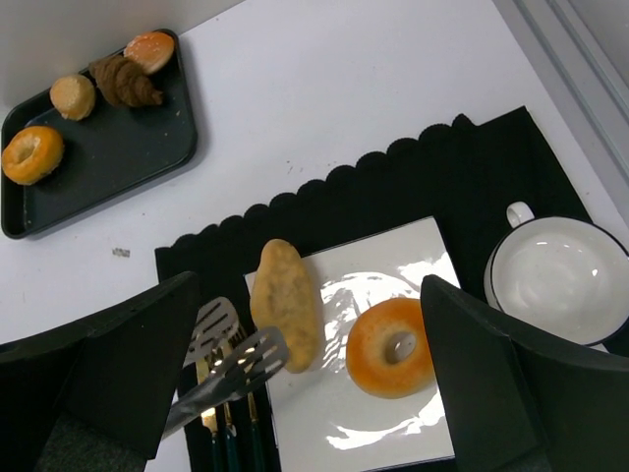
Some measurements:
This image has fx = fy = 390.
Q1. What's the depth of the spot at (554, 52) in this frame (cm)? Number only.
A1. 41.7

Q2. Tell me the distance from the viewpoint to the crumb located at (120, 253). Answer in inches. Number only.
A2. 20.3

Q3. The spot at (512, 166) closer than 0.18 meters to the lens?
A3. no

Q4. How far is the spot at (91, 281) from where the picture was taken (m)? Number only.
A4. 0.519

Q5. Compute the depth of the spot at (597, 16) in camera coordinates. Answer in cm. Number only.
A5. 41.6

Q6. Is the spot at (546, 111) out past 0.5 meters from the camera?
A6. no

